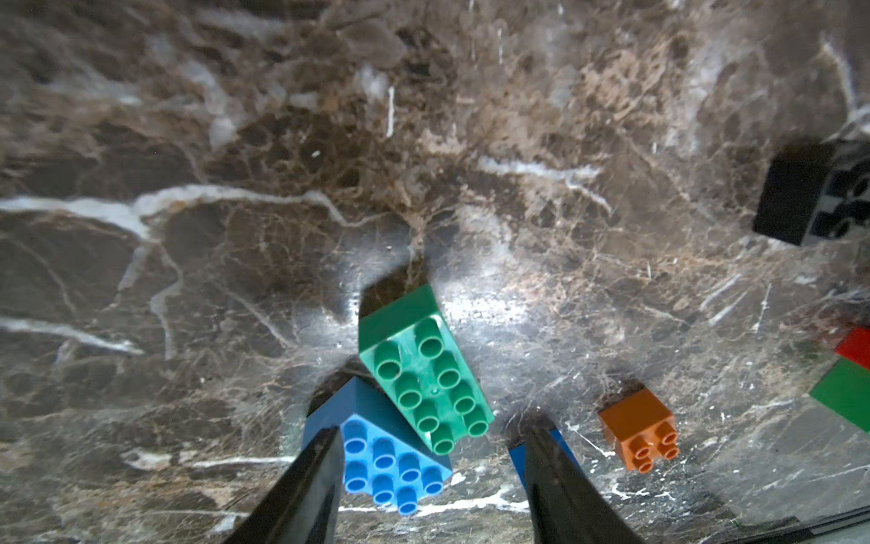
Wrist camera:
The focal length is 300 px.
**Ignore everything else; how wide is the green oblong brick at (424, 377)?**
approximately 3.0 centimeters

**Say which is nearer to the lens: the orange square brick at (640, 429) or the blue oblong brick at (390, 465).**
the blue oblong brick

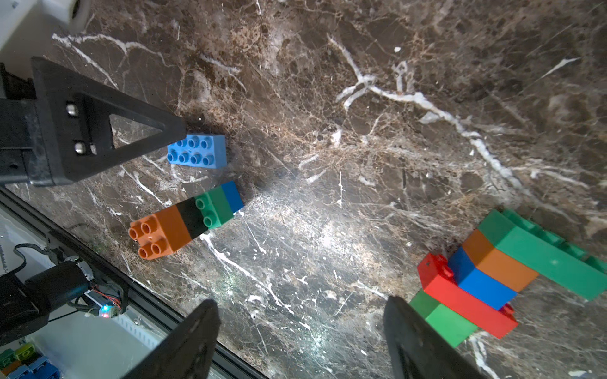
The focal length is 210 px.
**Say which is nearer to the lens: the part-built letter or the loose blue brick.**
the part-built letter

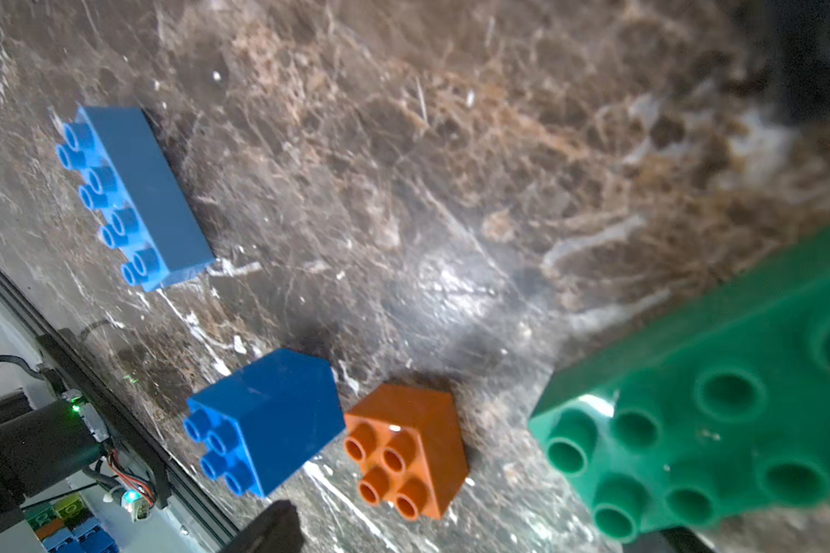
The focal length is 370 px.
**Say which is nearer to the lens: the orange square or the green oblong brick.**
the green oblong brick

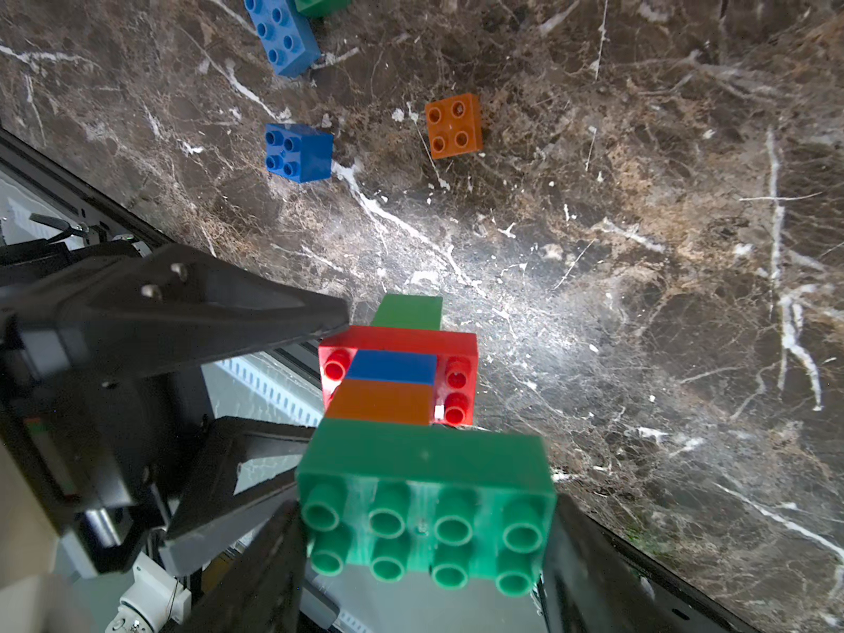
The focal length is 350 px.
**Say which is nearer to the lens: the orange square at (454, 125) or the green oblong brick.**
the green oblong brick

